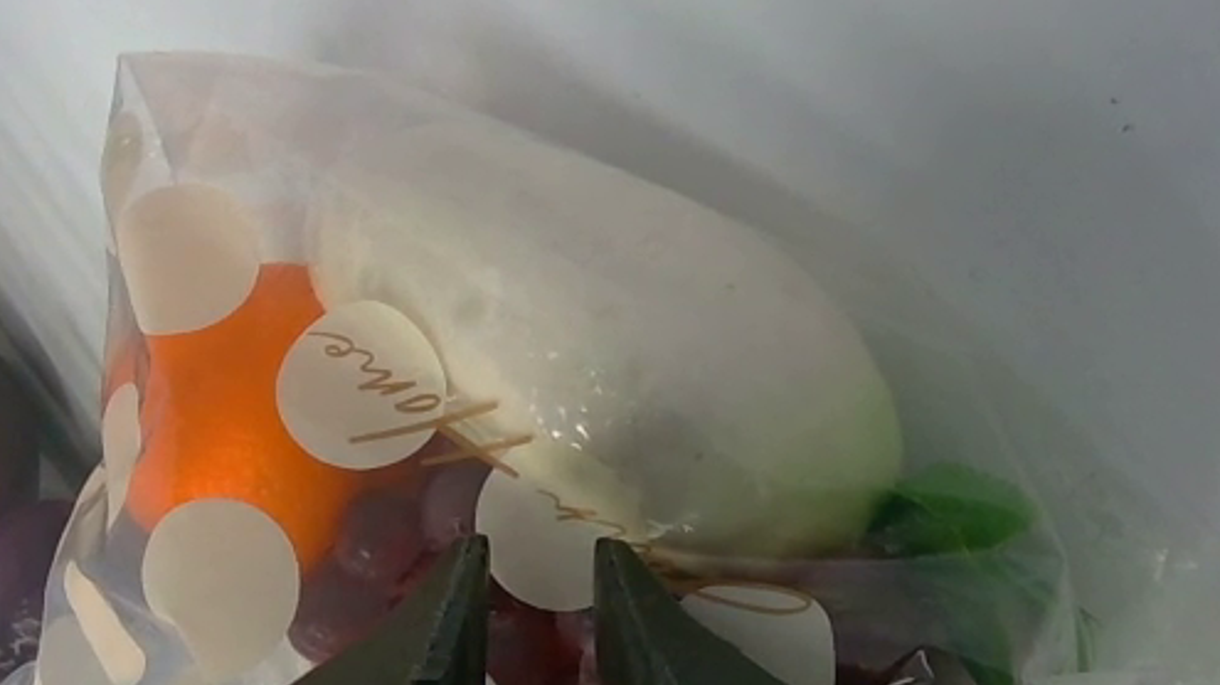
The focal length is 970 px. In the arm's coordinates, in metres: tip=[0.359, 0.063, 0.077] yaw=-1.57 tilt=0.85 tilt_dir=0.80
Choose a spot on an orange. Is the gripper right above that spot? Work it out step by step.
Orange: at (213, 437)
Where the gripper would land: (538, 560)
Gap right in the image ≈ -0.050 m
Gap up in the image ≈ 0.016 m
Image right, in the arm's axes = (cos(yaw), sin(yaw)) = (cos(-1.57), sin(-1.57)) = (0.001, -1.000)
Image up, in the arm's axes = (-sin(yaw), cos(yaw)) = (1.000, 0.001)
Move = gap right · image right + gap up · image up = -0.050 · (0.001, -1.000) + 0.016 · (1.000, 0.001) = (0.016, 0.050) m
New position = tip + move = (0.359, 0.063) + (0.016, 0.050) = (0.375, 0.113) m
Distance to move = √(0.016² + 0.050²) = 0.052 m
Lined up (within 0.02 m)? 0.052 ≥ 0.02, so no
